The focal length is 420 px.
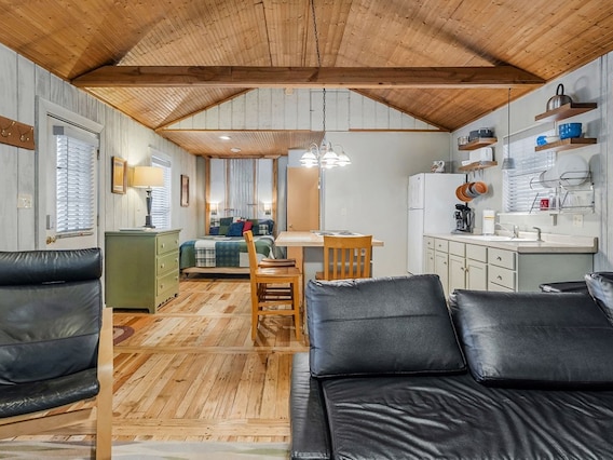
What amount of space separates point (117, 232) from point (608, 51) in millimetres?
4938

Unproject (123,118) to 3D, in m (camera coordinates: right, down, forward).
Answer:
(-2.28, -1.39, 5.21)

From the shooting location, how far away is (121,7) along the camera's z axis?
10.5 ft

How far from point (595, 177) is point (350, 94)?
3783mm

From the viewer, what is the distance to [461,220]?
5.82 m

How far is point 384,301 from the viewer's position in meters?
1.91

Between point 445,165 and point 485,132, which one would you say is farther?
point 445,165

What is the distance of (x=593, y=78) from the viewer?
3649mm

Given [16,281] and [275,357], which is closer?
[16,281]

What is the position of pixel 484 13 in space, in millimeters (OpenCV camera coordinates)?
(1470, -1795, 3567)

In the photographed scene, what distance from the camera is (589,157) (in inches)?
145

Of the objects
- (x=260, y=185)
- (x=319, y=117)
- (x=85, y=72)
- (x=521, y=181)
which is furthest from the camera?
(x=260, y=185)

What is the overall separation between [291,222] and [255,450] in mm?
6076

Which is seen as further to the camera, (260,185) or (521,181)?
(260,185)

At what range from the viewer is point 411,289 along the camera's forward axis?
197cm

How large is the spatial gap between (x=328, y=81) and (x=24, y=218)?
9.77 feet

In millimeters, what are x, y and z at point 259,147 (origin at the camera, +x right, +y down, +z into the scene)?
(-894, -1566, 8014)

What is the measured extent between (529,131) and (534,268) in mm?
1793

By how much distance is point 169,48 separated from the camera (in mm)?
4261

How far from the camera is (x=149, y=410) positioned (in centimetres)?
246

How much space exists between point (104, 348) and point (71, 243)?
243 centimetres

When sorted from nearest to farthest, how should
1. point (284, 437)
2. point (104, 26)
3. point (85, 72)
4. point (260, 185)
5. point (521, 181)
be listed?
point (284, 437), point (104, 26), point (85, 72), point (521, 181), point (260, 185)

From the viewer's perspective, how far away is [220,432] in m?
2.23
